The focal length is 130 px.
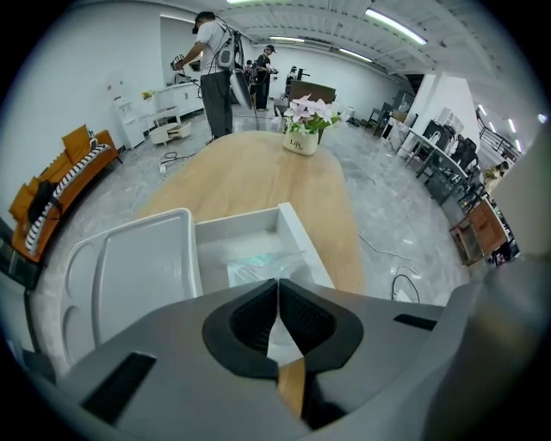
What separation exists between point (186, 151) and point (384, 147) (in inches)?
169.86

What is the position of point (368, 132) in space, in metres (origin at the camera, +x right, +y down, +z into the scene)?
(3.164, -2.946, 3.420)

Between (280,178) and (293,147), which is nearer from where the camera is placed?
(280,178)

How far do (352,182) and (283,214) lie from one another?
4.635ft

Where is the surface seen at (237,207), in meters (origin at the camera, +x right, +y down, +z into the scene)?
(-0.082, -0.023, 0.271)

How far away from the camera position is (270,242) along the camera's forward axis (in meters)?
0.21

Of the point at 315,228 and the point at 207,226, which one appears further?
the point at 315,228

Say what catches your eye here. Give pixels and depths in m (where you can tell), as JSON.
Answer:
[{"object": "lid", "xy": [129, 276]}, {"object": "open box", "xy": [298, 239], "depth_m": 0.160}, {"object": "oval wooden table", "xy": [250, 172], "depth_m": 0.349}]

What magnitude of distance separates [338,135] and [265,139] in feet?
8.67

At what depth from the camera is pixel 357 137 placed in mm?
2570

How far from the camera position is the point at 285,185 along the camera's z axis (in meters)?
0.33

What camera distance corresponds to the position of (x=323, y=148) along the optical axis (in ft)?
1.73

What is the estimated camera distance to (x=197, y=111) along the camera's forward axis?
271.5 centimetres

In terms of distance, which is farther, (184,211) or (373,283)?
(373,283)

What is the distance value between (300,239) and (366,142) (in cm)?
360.9

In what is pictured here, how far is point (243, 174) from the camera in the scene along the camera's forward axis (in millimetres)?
341

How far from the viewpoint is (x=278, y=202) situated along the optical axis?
0.957 ft

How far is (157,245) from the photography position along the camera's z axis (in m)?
0.12
